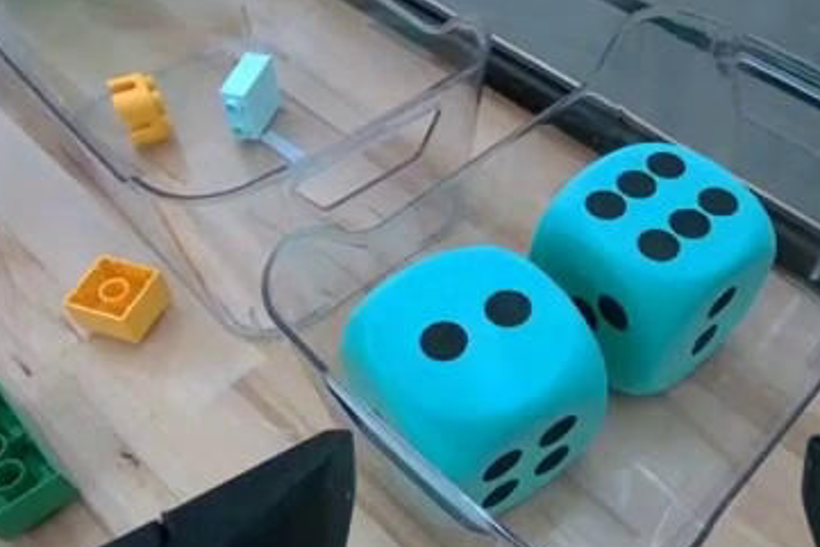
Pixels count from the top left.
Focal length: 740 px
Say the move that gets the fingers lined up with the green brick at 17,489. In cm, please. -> left: 20.9, down: 10.4
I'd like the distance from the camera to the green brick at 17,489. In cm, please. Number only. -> 29.1
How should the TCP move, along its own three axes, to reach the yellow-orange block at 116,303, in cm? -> left: 19.7, down: 5.1, forward: 23.1
